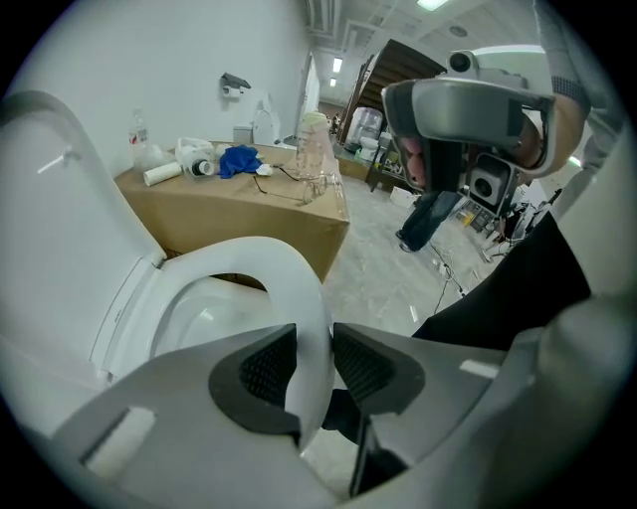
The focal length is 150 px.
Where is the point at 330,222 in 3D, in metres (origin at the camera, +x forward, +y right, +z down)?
(0.268, 0.031, -0.057)

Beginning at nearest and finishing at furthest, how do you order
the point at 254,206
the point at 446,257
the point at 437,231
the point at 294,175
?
the point at 254,206
the point at 294,175
the point at 446,257
the point at 437,231

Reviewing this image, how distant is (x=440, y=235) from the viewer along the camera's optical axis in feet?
5.47

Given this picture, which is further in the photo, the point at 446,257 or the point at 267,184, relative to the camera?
the point at 446,257

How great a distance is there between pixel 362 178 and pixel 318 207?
2464 millimetres

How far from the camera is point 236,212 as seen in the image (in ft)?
0.87

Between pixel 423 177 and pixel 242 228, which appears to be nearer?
pixel 423 177

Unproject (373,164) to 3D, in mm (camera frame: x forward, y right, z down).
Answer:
(2172, 997, -1483)

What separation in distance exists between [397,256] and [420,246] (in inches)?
13.84

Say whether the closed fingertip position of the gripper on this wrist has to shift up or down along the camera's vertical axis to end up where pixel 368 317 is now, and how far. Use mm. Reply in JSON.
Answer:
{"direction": "down", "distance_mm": 314}

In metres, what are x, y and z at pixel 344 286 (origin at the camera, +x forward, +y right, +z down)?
(0.898, 0.192, 0.206)

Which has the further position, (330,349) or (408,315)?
(408,315)

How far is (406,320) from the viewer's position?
80.6 cm

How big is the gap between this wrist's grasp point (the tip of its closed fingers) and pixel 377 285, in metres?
0.95

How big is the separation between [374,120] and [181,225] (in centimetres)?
354.3

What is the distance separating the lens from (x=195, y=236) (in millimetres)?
308

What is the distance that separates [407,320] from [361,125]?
3.42m

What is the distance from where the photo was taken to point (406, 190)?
80.99 inches

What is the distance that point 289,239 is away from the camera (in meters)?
0.30

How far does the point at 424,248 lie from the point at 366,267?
2.857 ft

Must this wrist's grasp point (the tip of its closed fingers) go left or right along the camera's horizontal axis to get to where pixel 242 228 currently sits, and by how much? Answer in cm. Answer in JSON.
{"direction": "left", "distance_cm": 15.5}

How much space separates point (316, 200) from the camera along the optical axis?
0.983 feet

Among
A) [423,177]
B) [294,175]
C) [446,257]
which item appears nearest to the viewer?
[423,177]

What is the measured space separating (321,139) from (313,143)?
0.03m

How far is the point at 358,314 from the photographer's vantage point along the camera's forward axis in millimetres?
787

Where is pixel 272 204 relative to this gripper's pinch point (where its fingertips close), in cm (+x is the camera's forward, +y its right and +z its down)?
(14.9, -8.3, -14.3)

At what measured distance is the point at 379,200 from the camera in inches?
75.53
